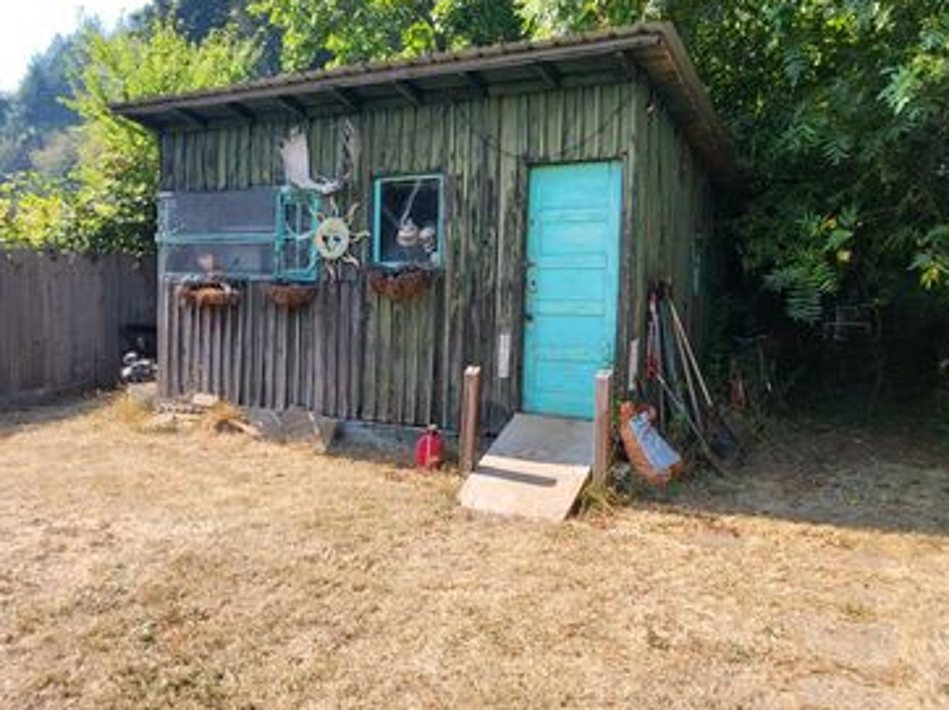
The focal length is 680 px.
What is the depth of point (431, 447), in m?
5.43
